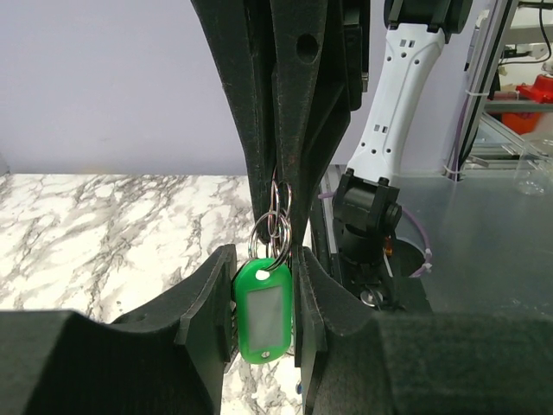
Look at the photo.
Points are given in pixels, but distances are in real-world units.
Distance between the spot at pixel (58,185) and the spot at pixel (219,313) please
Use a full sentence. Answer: A straight line from the spot at pixel (58,185) to the spot at pixel (219,313) would be 79.9 cm long.
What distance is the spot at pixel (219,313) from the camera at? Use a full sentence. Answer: Relative to the camera, the spot at pixel (219,313) sits at a depth of 9.7 cm.
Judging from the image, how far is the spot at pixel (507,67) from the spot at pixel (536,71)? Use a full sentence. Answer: The distance separating the spot at pixel (507,67) and the spot at pixel (536,71) is roughly 9.7 cm.
